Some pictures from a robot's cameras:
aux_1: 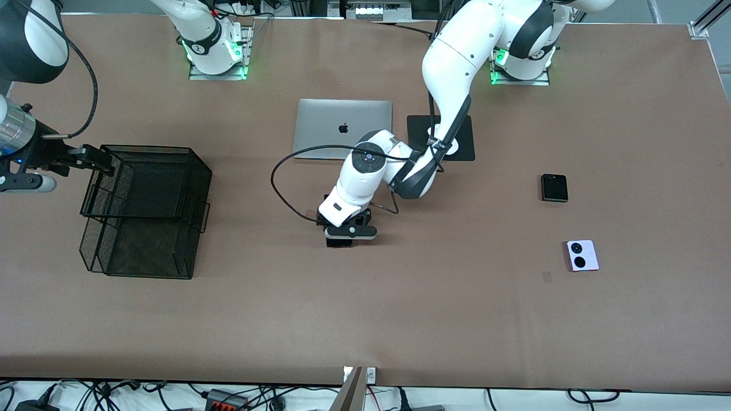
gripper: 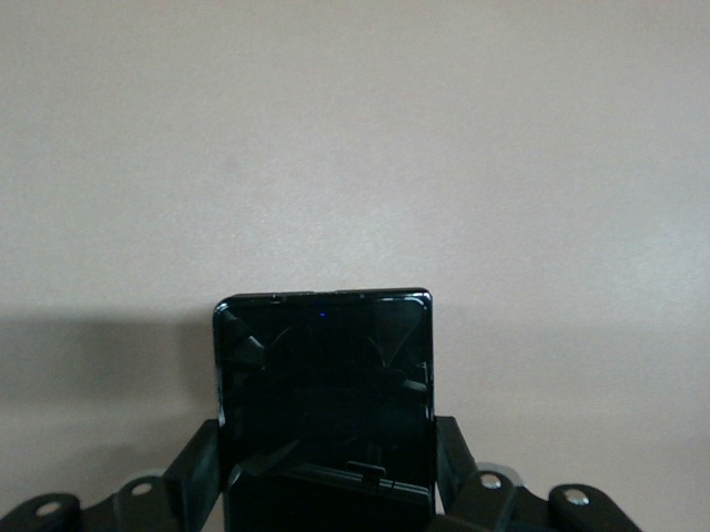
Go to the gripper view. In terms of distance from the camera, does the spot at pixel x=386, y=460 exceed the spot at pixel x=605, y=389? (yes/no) no
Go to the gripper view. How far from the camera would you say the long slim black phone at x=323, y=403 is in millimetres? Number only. 139
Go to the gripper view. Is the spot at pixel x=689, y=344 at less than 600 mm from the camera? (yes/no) yes
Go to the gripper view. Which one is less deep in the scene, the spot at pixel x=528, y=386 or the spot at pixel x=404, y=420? spot at pixel x=404, y=420
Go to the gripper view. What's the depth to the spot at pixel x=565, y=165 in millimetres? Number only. 223
